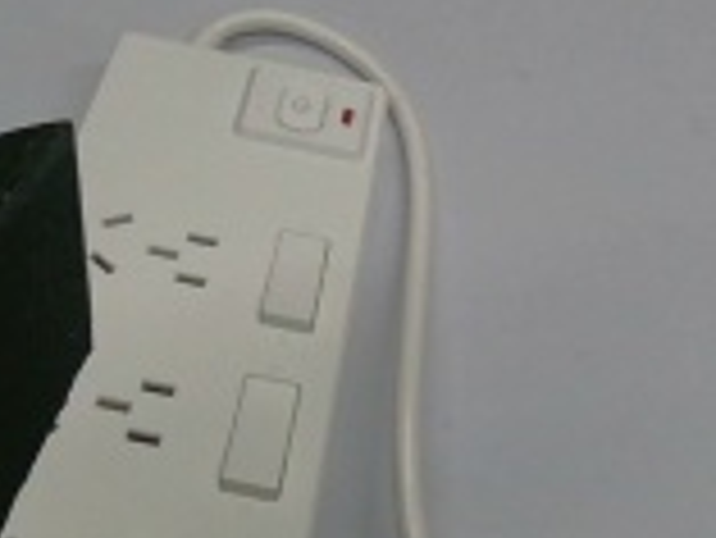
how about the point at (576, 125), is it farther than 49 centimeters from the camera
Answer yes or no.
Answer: No.
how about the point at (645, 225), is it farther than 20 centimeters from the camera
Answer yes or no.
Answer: Yes.
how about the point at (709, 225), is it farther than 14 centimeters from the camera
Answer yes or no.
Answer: Yes.
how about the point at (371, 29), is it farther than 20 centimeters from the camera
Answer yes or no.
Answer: Yes.
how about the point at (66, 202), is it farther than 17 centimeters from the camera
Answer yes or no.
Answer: No.
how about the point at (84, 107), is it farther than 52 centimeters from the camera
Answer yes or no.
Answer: No.
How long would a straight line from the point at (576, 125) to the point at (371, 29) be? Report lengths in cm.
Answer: 8.1
